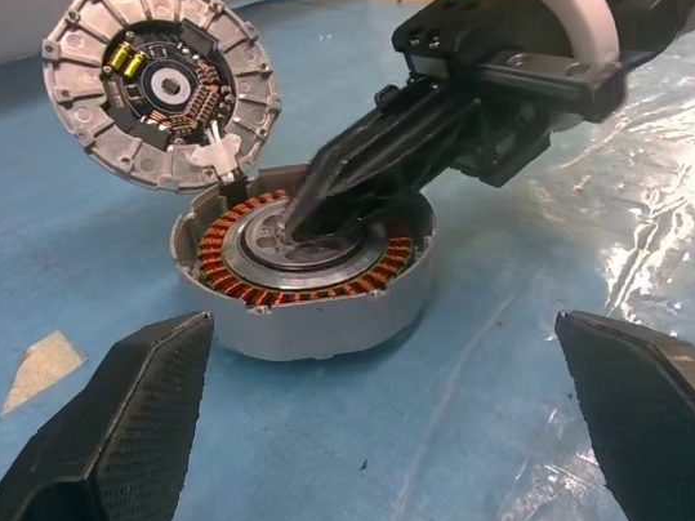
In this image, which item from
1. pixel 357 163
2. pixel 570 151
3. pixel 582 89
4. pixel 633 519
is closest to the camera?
pixel 633 519

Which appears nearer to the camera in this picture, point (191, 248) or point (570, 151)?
point (191, 248)

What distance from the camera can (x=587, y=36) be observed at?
16.0cm

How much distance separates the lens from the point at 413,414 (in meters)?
0.157

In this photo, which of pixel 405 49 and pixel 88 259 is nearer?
pixel 405 49

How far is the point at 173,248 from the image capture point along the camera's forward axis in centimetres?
16.9

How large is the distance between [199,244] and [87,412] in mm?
123

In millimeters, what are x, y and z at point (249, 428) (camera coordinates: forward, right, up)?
(152, -30, -52)

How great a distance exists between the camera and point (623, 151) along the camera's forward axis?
300 millimetres

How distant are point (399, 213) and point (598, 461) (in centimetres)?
11.2

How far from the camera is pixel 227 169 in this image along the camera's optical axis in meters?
0.203

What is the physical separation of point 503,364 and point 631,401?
0.306 ft

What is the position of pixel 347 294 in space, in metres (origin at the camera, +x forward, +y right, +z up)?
(0.157, 0.000, -0.011)

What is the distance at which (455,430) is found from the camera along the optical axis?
0.152 meters

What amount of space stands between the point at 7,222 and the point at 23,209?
13 mm

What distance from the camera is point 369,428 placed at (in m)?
0.152

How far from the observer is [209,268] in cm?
16.8

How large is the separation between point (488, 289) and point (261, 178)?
0.337 ft

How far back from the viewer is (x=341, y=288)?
0.160 metres

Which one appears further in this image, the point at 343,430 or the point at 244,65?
the point at 244,65

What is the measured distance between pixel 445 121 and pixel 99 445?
0.137 meters

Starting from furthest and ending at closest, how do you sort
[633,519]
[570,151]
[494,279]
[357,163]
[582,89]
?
[570,151] → [494,279] → [357,163] → [582,89] → [633,519]

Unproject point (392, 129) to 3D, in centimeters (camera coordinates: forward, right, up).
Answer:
(16.4, 1.4, 4.2)
